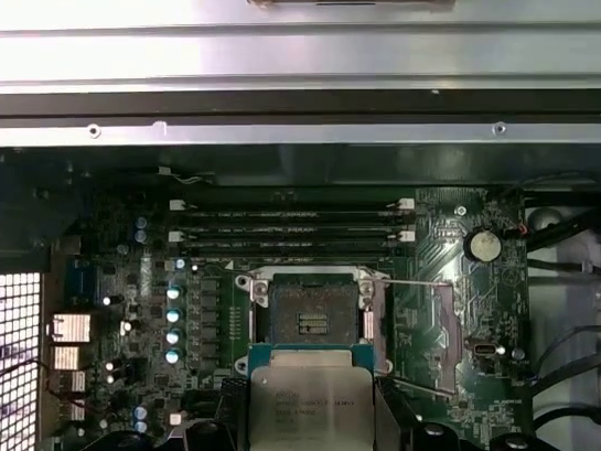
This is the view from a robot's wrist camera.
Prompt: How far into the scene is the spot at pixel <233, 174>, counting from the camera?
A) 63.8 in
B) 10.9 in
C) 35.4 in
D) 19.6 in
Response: B

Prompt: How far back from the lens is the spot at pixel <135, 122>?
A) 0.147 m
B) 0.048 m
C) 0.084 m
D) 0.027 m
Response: A

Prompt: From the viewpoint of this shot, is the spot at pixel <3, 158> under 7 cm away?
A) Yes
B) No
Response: B

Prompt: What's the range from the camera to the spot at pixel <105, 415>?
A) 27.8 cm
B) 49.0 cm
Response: A

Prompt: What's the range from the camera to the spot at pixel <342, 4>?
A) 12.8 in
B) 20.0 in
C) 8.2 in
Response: A

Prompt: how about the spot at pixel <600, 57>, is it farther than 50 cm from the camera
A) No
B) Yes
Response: A

